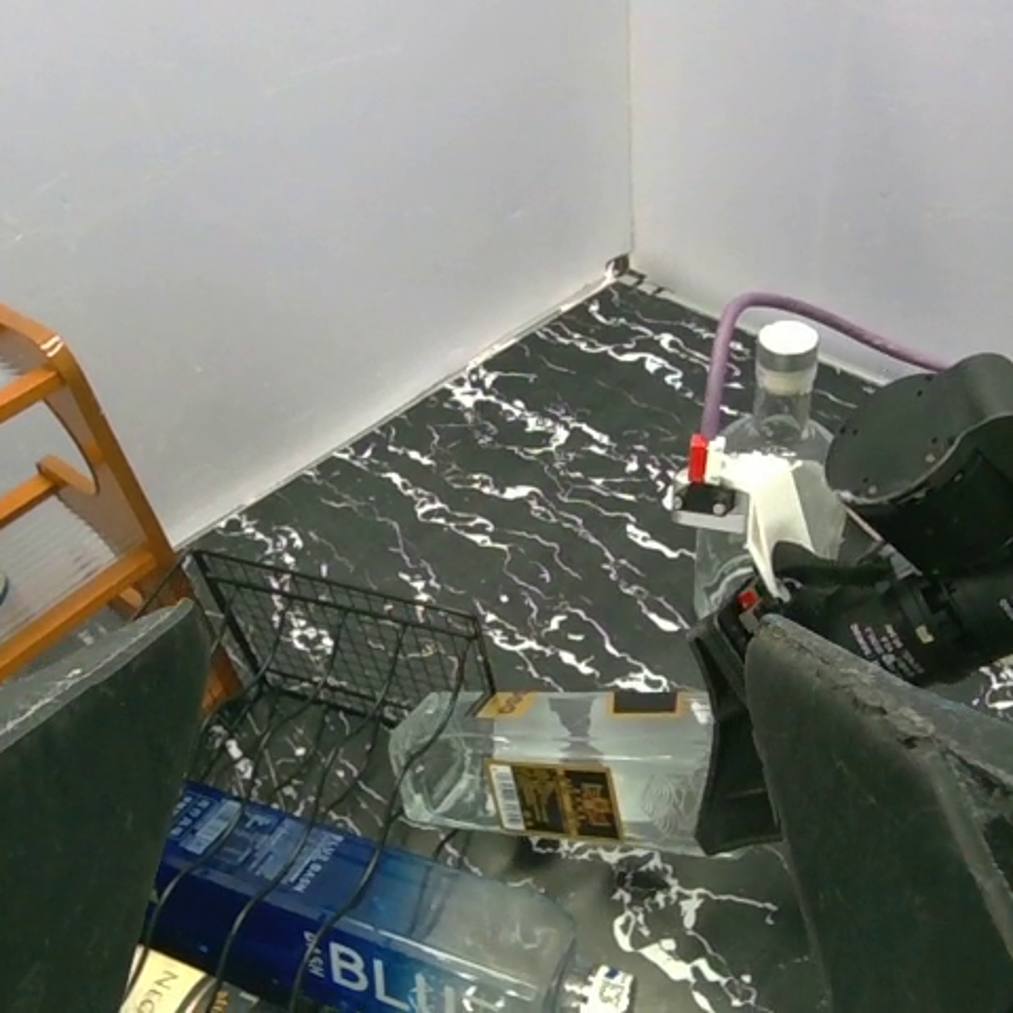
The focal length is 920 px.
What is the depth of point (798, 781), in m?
0.123
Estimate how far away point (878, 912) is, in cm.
9.9
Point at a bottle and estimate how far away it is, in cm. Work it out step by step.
Position in the image: (547, 765)
Edges: (542, 834), (554, 693)
Size in pixels = sqrt((554 - 542)**2 + (834 - 693)**2) = 142 px
Physical size ~ 7.4 cm
Distance = focal length * physical size / size in pixels = 920 * 7.4 / 142 = 47.9 cm
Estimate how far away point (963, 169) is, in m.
0.722
